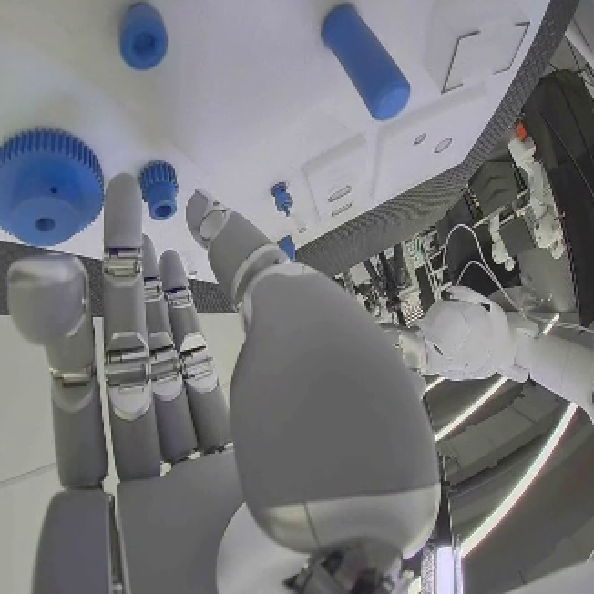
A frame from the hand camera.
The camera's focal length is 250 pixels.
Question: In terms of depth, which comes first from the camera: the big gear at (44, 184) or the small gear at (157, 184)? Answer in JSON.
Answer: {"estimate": "big gear"}

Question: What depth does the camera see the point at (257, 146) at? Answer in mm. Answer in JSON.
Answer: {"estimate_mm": 140}

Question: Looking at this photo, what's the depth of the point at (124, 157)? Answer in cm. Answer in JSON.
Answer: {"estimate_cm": 9.6}

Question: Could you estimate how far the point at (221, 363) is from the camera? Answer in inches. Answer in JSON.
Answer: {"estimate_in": 48.5}

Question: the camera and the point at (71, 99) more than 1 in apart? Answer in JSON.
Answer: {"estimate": true}

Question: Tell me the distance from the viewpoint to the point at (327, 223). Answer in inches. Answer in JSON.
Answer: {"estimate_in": 11.7}

